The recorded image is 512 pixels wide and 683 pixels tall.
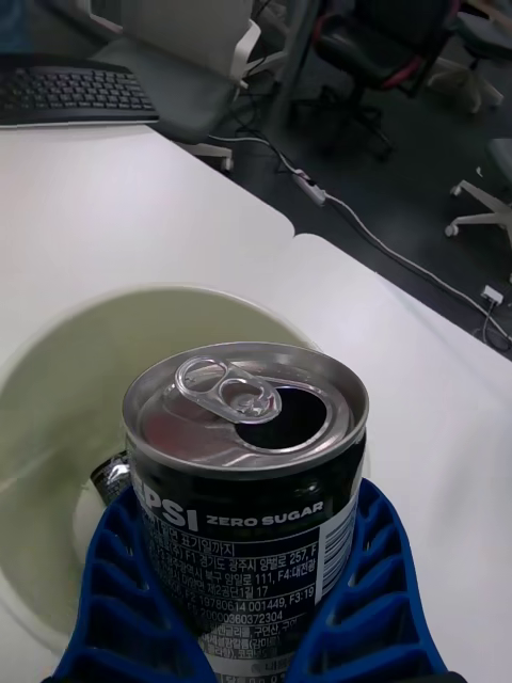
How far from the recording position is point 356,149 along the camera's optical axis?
2.50m

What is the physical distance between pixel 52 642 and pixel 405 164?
9.349 ft

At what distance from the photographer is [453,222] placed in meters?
2.22

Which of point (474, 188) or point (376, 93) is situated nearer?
point (474, 188)

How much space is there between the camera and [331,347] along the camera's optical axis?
0.57 m

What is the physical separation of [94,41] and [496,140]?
215.4 centimetres

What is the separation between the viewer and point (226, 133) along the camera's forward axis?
2.28m

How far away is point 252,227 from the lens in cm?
66.3

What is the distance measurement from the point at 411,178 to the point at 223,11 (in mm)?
1482

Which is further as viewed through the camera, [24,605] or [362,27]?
[362,27]

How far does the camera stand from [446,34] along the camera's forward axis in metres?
1.99

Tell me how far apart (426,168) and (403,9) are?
84.7 cm

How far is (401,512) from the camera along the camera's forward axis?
471 mm

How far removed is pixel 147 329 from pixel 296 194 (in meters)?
2.01

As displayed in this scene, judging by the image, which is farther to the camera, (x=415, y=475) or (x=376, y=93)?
(x=376, y=93)

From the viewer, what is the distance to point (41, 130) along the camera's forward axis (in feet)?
2.16

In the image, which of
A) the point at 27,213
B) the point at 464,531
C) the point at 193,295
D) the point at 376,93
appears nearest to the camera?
the point at 193,295

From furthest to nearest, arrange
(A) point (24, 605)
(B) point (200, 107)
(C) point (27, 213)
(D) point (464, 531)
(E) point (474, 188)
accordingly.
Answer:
(E) point (474, 188) → (B) point (200, 107) → (C) point (27, 213) → (D) point (464, 531) → (A) point (24, 605)

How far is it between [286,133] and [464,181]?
3.520ft

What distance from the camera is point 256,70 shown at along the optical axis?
259.1cm

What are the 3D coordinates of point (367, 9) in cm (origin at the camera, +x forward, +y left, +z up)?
(210.8, -57.3, 169.9)

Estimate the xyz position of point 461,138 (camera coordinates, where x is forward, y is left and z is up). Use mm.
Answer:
(2919, -1453, 1444)

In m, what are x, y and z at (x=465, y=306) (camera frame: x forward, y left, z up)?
(1.968, -0.996, 0.175)
